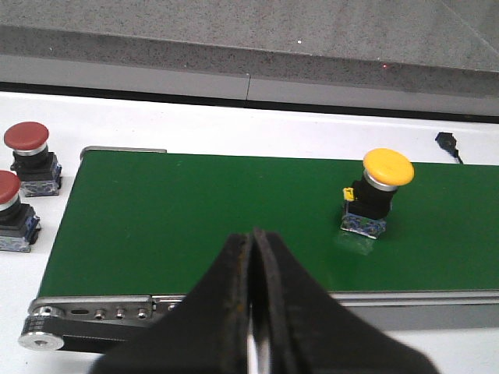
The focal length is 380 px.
- In the camera image, which way should you not move to go from the red button seen at (25, 135) toward the yellow button seen at (388, 167), left or right?
= left
- Where would the red button seen at (25, 135) land, bottom or top, once the image is given a quarter-turn counterclockwise?
= bottom
